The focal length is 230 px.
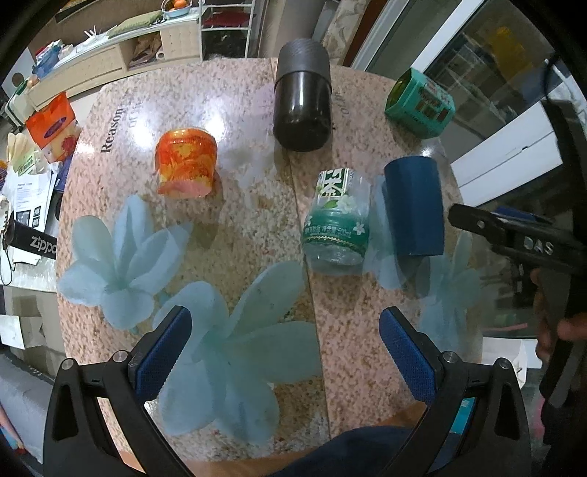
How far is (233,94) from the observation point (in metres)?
0.268

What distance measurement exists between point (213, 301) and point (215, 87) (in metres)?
0.301

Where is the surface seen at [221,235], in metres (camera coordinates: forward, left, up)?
(0.227, 0.070, 0.009)

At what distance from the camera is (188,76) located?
0.860 feet

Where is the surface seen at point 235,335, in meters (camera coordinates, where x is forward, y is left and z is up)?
(0.209, 0.054, -0.091)

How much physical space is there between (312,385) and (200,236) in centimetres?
20.0

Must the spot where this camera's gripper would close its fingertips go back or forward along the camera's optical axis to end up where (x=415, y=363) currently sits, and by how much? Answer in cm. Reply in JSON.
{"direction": "back", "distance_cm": 6.2}

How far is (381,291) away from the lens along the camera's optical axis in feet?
0.821

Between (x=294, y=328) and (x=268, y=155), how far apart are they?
20.0 cm

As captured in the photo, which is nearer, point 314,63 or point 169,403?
point 169,403

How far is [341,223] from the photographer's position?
186 mm

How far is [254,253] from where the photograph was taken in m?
0.230

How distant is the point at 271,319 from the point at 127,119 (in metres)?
0.338

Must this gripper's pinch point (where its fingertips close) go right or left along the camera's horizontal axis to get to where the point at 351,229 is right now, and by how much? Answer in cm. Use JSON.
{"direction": "right", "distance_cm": 5.3}

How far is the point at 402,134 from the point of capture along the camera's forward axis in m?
0.319

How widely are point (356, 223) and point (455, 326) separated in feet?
0.865

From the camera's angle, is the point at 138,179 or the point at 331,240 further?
the point at 138,179

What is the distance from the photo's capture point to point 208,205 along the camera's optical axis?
230mm

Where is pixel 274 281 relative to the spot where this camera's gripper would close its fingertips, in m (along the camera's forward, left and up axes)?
(0.098, 0.014, -0.003)

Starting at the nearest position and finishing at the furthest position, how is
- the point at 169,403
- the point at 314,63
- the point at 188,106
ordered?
the point at 169,403 < the point at 314,63 < the point at 188,106

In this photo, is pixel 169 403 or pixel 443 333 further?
pixel 443 333

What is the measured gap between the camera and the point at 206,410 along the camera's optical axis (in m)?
0.183

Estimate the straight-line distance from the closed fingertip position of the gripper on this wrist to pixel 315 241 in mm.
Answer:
76

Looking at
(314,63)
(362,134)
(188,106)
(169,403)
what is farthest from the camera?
(362,134)

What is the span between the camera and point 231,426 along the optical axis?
0.601ft

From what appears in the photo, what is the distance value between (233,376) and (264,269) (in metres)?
0.119

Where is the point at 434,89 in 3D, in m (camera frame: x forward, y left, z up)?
(0.235, -0.229, 0.243)
